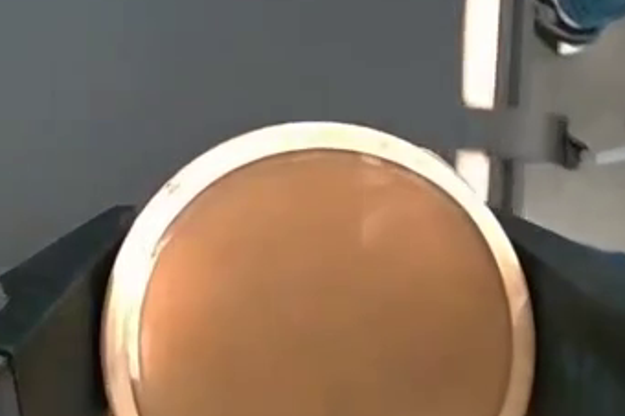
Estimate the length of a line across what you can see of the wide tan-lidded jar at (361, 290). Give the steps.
Actual span ≈ 6.2 cm
Edge pixels: (111, 290), (524, 290)
Span in the image = 524 - 111 = 413 px
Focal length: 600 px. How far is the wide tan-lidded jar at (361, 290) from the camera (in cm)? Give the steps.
Depth = focal length · actual span / span in the image = 600 · 6.2 / 413 = 9.0 cm
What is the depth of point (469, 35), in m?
0.326
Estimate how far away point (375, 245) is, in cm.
9.1
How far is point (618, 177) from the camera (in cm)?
111.6
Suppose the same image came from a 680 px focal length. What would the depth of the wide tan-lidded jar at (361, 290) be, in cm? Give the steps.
Depth = focal length · actual span / span in the image = 680 · 6.2 / 413 = 10.2 cm
